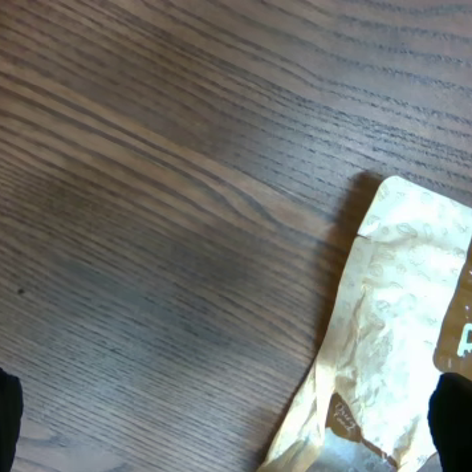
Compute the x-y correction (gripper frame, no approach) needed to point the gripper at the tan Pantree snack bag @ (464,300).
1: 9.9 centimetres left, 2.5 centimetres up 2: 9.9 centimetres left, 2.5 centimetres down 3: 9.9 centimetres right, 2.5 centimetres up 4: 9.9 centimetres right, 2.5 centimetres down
4
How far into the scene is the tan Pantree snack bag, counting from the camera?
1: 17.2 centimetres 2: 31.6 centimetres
1
